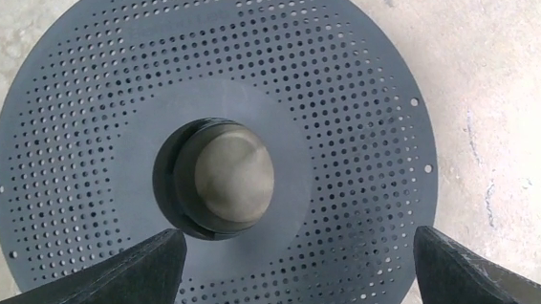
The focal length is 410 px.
Query: So if I just push forward from here, do I pass within 30 mm of the black perforated spool disc? True or false?
Result: False
Query: How far is the black perforated spool disc beyond where the jaws currently end, along the gripper axis? No need to be exact. Tell me briefly.
Result: Something like 83 mm.
